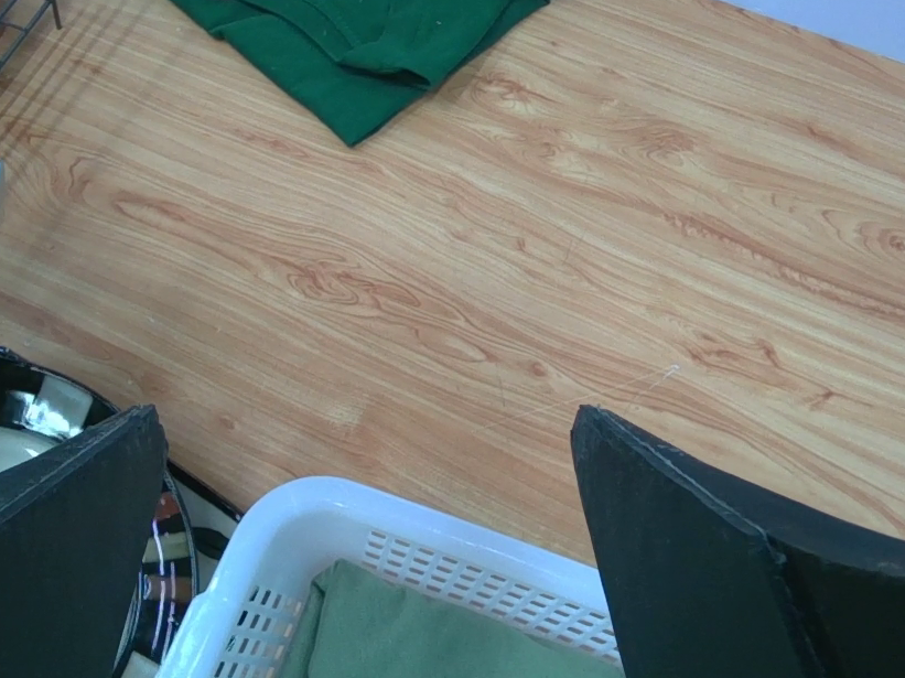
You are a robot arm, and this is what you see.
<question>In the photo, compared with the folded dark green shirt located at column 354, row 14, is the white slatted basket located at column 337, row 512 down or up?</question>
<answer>down</answer>
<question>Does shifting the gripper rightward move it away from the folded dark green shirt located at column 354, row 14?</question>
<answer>yes</answer>
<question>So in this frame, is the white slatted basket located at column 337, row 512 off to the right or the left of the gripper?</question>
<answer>left</answer>
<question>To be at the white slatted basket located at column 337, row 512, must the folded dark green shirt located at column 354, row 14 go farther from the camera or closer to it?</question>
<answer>closer</answer>
